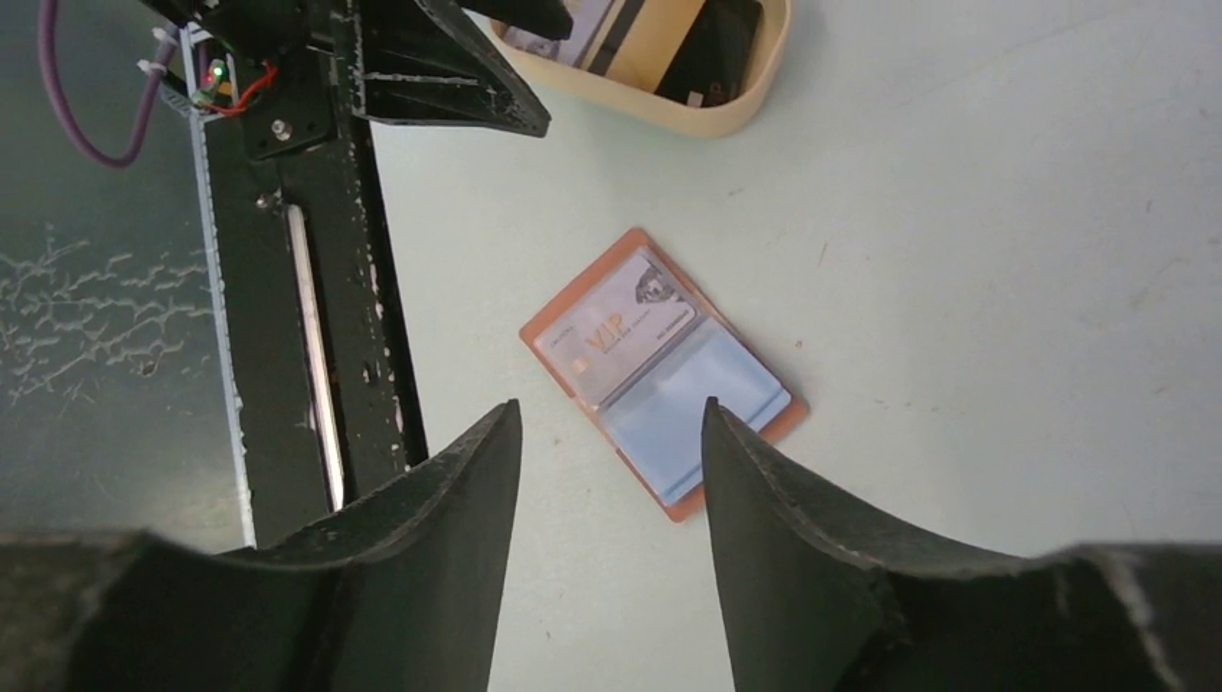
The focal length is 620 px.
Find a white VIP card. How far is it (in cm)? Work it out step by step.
Location: (630, 317)
Endpoints: (562, 376), (675, 279)
Size in the image = sqrt((675 - 562)^2 + (376 - 279)^2) = 149 px
Physical size ≈ 9.4 cm
Depth = focal length * physical size / size in the image = 620 * 9.4 / 149 = 39.1 cm
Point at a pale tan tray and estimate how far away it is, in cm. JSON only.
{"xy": [715, 121], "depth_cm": 37.4}
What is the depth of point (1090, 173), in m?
0.362
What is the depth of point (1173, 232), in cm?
35.0
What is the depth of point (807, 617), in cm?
6.9
